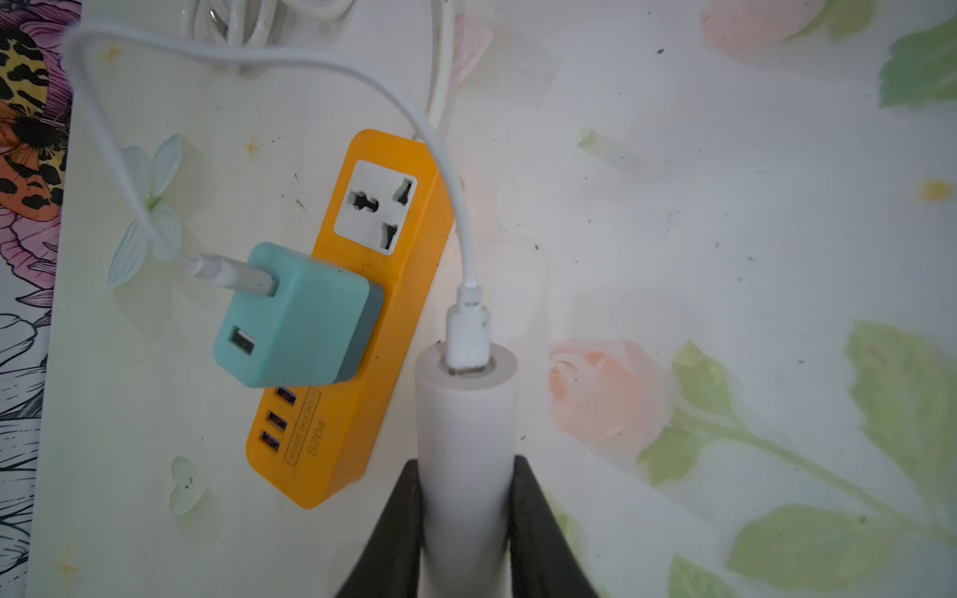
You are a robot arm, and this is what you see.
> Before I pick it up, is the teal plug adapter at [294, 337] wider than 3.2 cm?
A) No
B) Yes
B
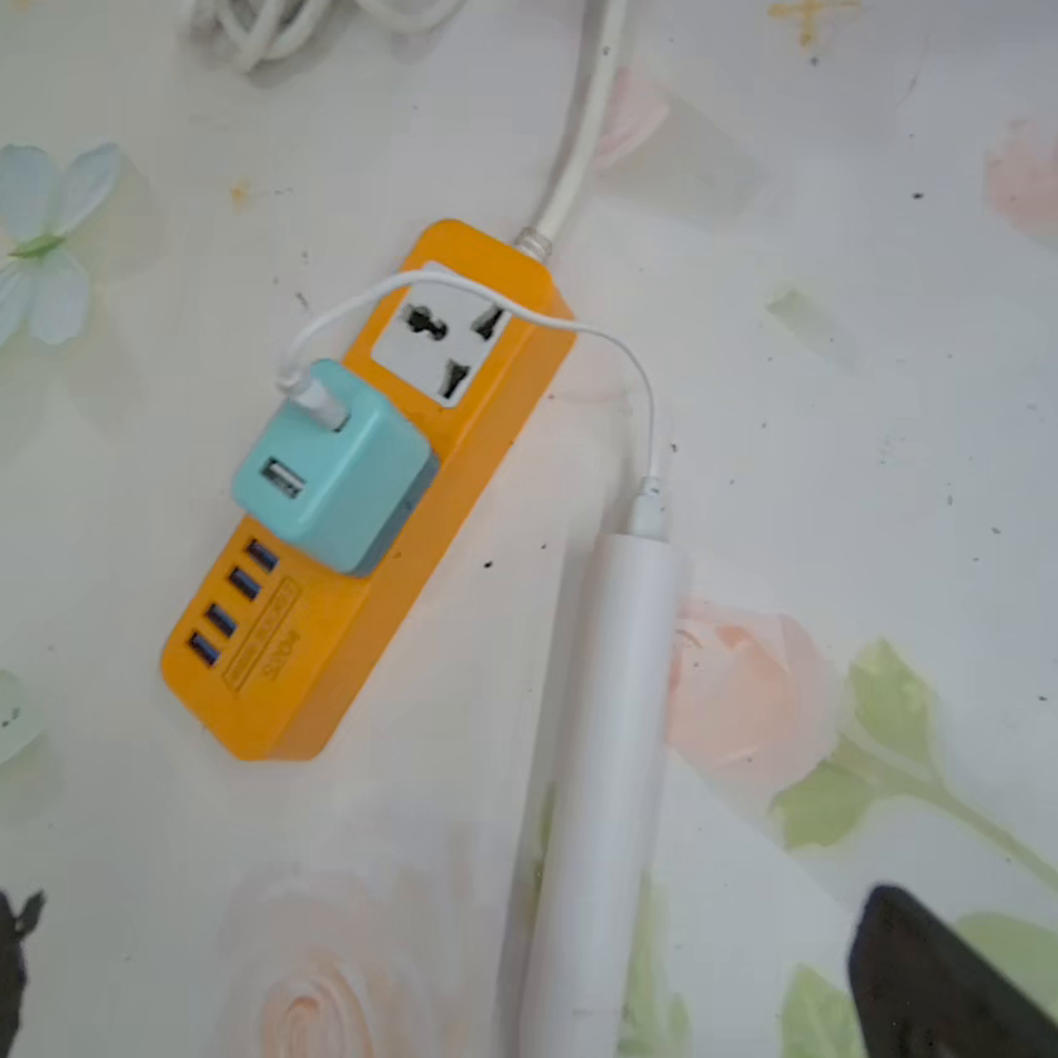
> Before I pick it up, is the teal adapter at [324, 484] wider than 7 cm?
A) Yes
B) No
B
